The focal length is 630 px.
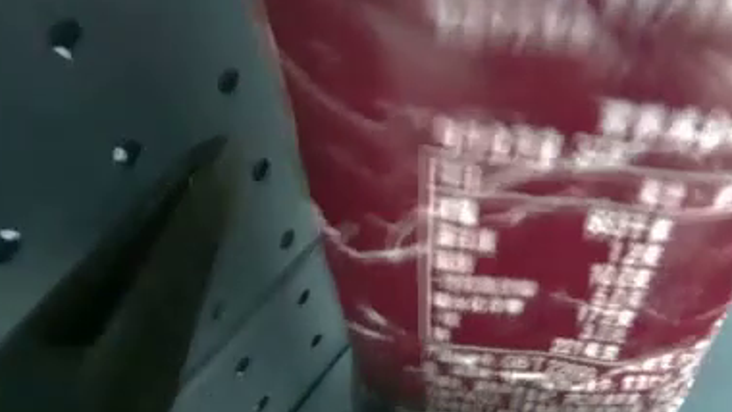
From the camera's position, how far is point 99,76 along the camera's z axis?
104 millimetres

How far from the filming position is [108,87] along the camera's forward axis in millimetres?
106

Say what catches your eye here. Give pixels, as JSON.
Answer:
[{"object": "purple chips can", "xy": [569, 228]}]

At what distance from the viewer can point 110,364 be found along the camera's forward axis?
0.08m

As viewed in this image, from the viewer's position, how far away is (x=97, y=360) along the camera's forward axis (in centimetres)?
8.1

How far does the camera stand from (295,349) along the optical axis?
7.18 inches

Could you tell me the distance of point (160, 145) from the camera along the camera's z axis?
119 mm

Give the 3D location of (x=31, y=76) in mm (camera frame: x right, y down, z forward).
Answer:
(-48, -19, 96)

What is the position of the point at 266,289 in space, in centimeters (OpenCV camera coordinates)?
(-2.4, 2.1, 16.0)

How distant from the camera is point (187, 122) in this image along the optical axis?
0.12 meters

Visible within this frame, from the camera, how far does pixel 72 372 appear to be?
7.9cm
